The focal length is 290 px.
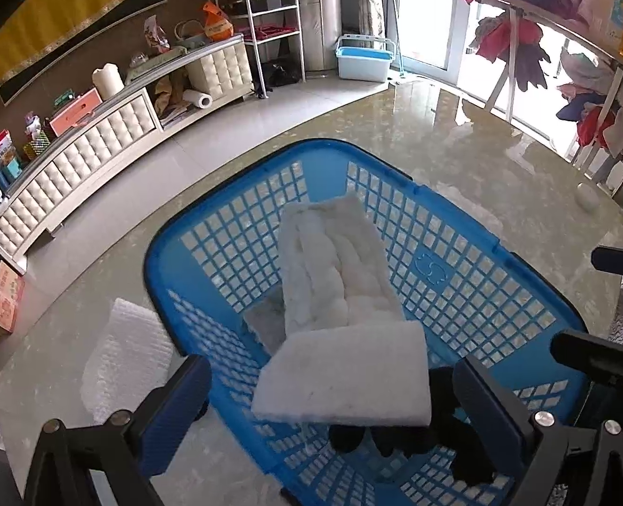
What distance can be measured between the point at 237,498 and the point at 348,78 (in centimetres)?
184.5

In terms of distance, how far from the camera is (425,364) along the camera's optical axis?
0.412ft

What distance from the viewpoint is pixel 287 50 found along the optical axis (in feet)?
4.844

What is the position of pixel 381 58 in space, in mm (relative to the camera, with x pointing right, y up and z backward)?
(388, 1162, -1387)

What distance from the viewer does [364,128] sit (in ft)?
1.480

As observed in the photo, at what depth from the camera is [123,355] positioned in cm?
21.7

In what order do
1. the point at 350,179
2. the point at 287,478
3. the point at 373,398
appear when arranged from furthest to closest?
the point at 350,179 → the point at 373,398 → the point at 287,478

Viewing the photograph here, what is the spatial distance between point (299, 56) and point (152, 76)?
0.854m

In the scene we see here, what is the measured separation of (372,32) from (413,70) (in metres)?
0.375

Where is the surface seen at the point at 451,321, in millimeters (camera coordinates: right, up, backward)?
(113, -54, -208)

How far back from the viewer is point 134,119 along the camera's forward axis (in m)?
1.074

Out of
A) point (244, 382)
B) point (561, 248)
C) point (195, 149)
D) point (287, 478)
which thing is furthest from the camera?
point (195, 149)

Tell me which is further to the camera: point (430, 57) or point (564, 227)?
point (430, 57)

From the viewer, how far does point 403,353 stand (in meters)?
0.132

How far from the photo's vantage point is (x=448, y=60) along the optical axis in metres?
1.329

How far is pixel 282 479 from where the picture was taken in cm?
9.4

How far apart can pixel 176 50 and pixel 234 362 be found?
4.803ft

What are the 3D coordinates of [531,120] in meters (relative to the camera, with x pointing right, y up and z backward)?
(1.270, 0.818, -1.194)

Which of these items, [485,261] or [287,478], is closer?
[287,478]

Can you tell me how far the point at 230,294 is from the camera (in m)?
0.243

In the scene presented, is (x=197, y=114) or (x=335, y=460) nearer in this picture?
(x=335, y=460)

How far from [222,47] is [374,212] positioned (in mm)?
1440

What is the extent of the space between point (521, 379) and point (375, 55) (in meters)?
1.795
